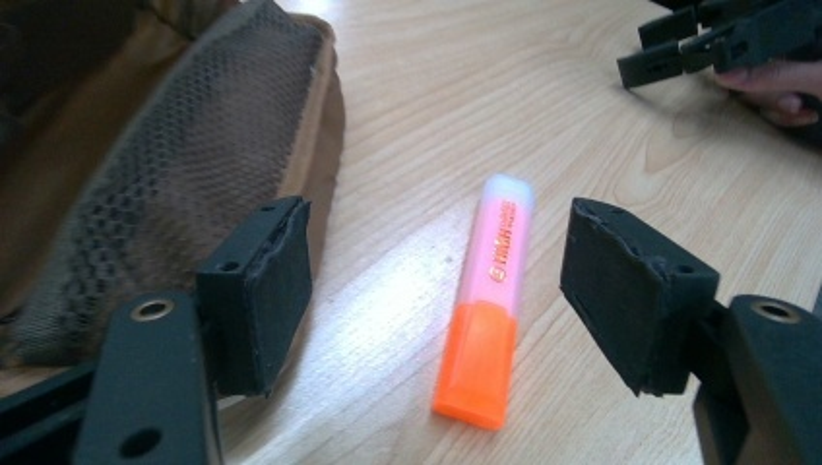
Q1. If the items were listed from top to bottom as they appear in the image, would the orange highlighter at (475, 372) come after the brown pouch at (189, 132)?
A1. Yes.

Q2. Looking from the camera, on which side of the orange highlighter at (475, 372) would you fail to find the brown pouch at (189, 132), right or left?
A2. Right.

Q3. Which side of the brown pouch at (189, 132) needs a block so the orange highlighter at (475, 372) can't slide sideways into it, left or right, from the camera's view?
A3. Right.

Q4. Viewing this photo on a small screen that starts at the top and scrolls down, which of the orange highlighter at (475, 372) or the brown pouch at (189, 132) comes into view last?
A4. The orange highlighter.

